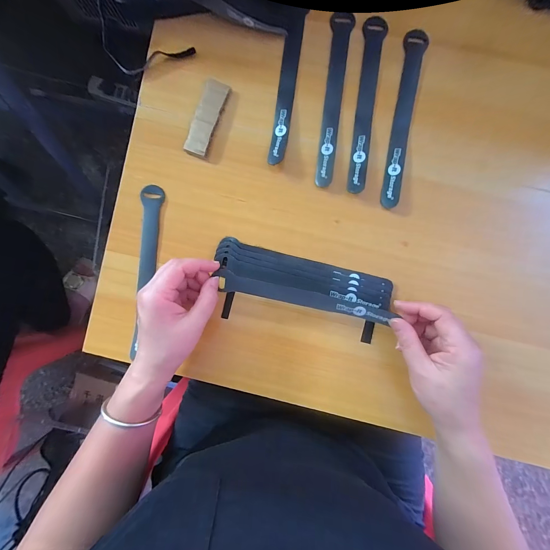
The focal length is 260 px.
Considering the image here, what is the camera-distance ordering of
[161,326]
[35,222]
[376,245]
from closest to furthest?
[161,326] < [376,245] < [35,222]

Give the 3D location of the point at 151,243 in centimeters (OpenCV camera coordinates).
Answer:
(-14.3, -3.6, 30.6)

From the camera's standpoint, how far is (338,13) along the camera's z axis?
0.316 m

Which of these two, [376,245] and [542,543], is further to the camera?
[542,543]

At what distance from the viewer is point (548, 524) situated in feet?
2.908

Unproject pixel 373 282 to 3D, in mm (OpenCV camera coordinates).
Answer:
(111, 8, 296)

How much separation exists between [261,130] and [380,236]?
18.7 cm

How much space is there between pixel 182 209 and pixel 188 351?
0.529ft

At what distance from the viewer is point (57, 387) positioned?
0.857 meters

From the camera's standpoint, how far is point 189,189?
309mm

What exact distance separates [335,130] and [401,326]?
0.230 metres

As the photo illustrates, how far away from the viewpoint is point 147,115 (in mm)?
316

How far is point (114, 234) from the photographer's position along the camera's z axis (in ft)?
1.028

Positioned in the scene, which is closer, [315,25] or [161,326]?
[161,326]

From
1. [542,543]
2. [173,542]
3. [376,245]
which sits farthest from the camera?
[542,543]

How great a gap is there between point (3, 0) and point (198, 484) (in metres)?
1.142

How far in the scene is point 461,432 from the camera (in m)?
0.233

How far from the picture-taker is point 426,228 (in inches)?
11.86

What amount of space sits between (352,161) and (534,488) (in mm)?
1248

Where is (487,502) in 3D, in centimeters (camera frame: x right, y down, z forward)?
(19.6, 21.0, 24.2)

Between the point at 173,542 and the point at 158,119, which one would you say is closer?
the point at 173,542

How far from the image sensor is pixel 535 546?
0.913 metres

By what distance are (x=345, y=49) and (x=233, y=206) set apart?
23.1 cm
